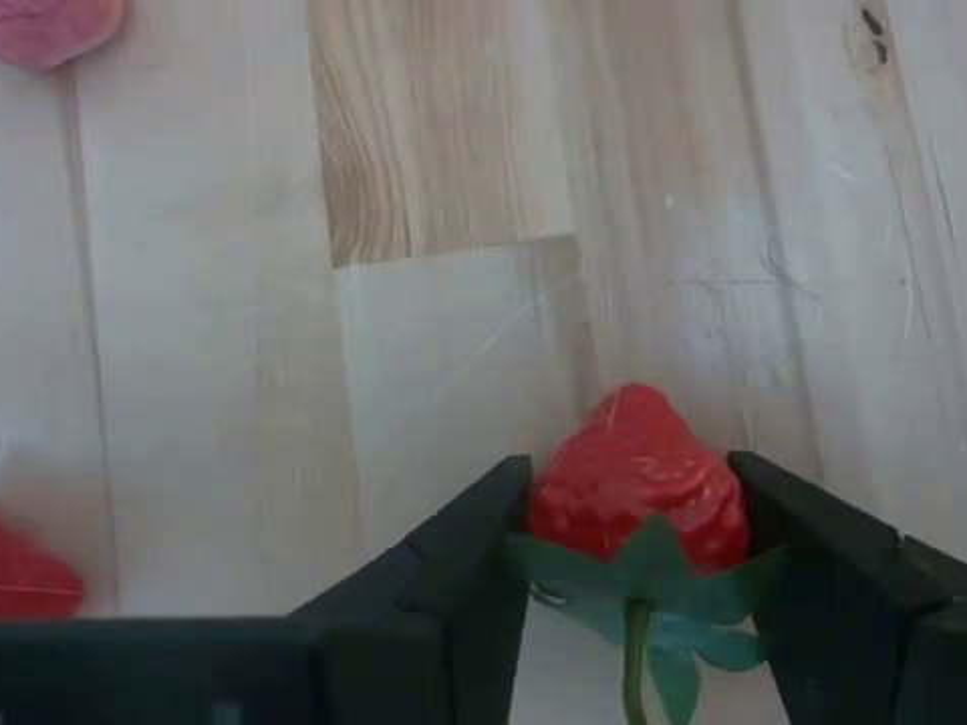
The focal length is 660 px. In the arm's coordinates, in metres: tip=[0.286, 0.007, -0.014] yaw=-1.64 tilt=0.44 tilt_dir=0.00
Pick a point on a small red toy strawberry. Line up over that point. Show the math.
Small red toy strawberry: pixel (639, 480)
Where the gripper would land: (630, 477)
Error right in the image ≈ 0.000 m
Error up in the image ≈ 0.001 m
Image right, in the arm's axes = (cos(yaw), sin(yaw)) = (cos(-1.64), sin(-1.64)) = (-0.069, -0.998)
Image up, in the arm's axes = (-sin(yaw), cos(yaw)) = (0.998, -0.069)
Move = error right × image right + error up × image up = 0.000 × (-0.069, -0.998) + 0.001 × (0.998, -0.069) = (0.001, 0.000) m
Target = tip + move = (0.286, 0.007) + (0.001, 0.000) = (0.287, 0.007) m
Distance to move = √(0.001² + 0.000²) = 0.001 m
Already lined up (within 0.02 m)? 0.001 < 0.02, so yes
